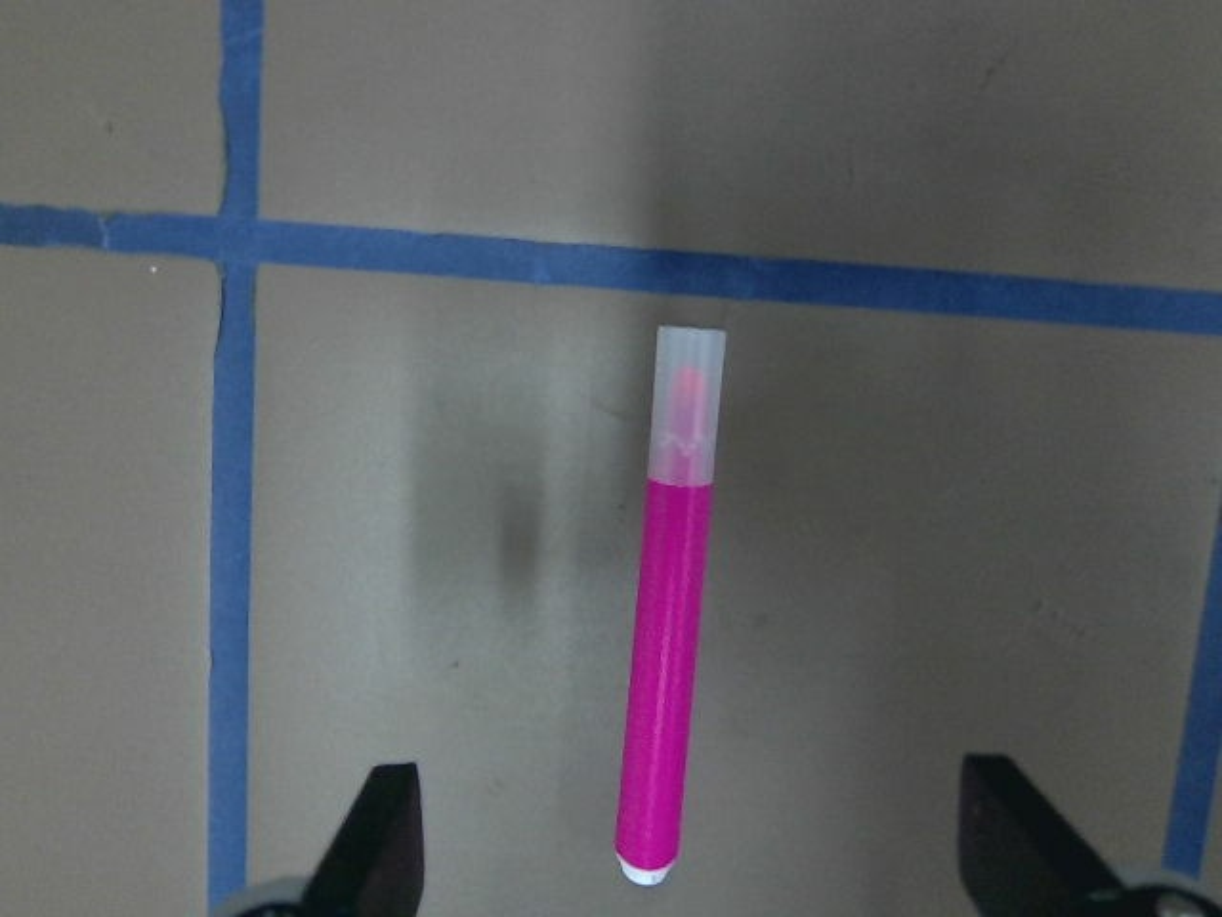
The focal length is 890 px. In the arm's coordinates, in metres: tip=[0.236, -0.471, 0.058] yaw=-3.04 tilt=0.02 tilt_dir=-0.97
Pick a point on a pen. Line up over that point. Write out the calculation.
Pen: at (671, 686)
Going straight down, the gripper lands at: (672, 684)
Offset right in the picture ≈ 0.000 m
Offset up in the picture ≈ 0.000 m
Picture right, in the arm's axes = (cos(yaw), sin(yaw)) = (cos(-3.04), sin(-3.04)) = (-0.995, -0.101)
Picture up, in the arm's axes = (-sin(yaw), cos(yaw)) = (0.101, -0.995)
Move = offset right * picture right + offset up * picture up = 0.000 * (-0.995, -0.101) + 0.000 * (0.101, -0.995) = (0.000, 0.000) m
Goal = tip + move = (0.236, -0.471) + (0.000, 0.000) = (0.236, -0.471) m
Distance to move = sqrt(0.000^2 + 0.000^2) = 0.000 m
Lined up before the move (within 0.02 m)? 0.000 < 0.02, so yes
